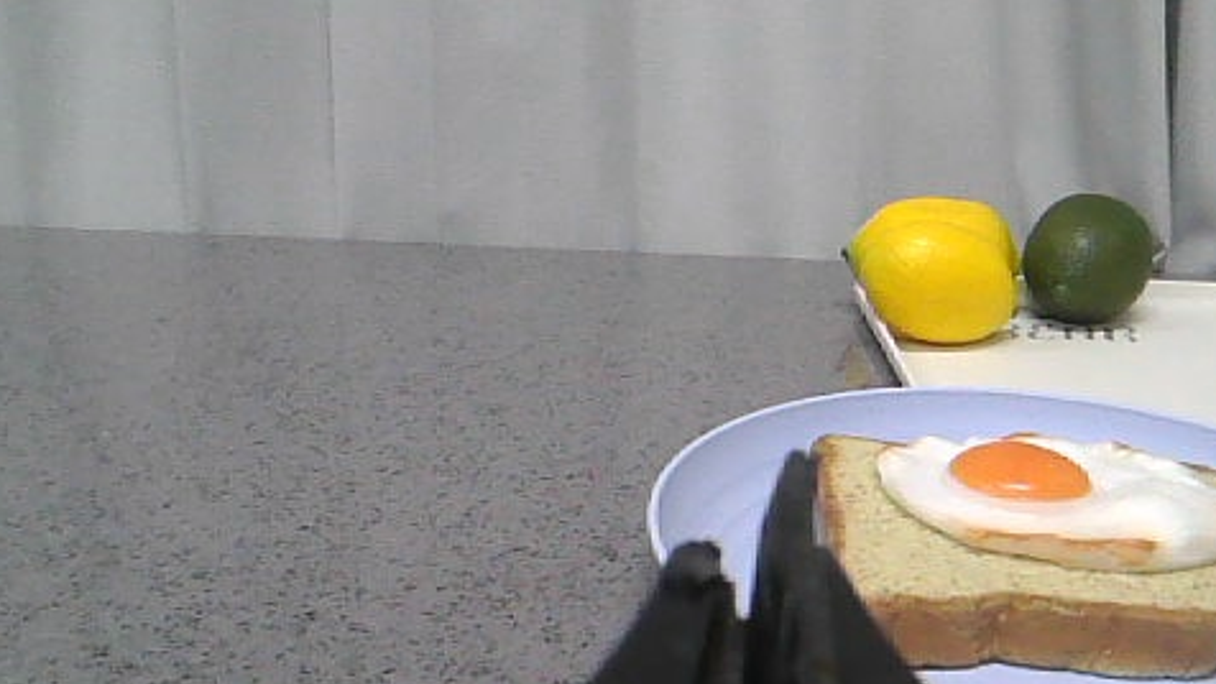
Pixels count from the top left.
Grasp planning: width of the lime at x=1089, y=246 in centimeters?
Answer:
6.6 cm
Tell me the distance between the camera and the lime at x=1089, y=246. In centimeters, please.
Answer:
63.9 cm
